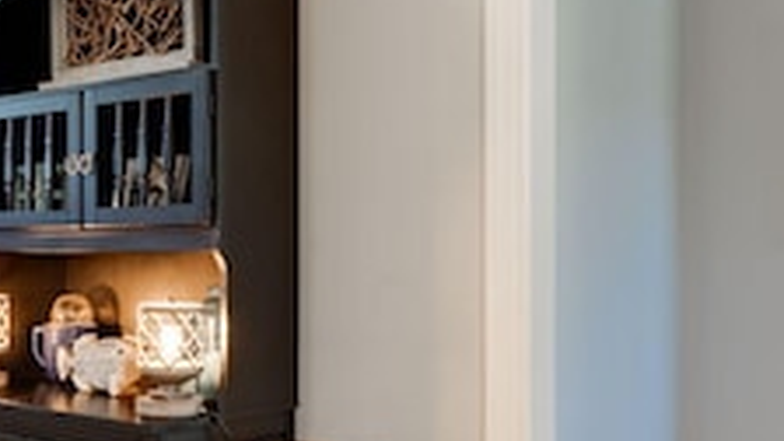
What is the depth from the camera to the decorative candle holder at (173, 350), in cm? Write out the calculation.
Opposite edges: (172, 300), (172, 414)
Physical size across the line of sight ≈ 24.7 cm
Size in pixels = 414 − 300 = 114 px
Focal length ≈ 1050 px
Depth = focal length × physical size / size in pixels = 1050 × 24.7 / 114 = 227.5 cm
